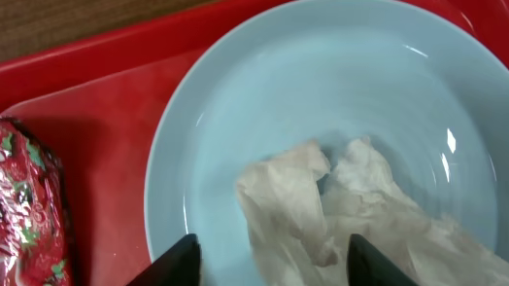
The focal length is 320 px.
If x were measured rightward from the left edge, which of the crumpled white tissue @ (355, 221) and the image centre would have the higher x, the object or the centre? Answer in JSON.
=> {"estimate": "the object"}
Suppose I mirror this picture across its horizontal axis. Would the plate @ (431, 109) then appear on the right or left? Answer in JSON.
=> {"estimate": "right"}
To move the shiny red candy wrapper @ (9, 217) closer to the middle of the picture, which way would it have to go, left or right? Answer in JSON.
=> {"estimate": "right"}
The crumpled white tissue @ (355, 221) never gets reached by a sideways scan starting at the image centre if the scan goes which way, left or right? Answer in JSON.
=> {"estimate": "left"}
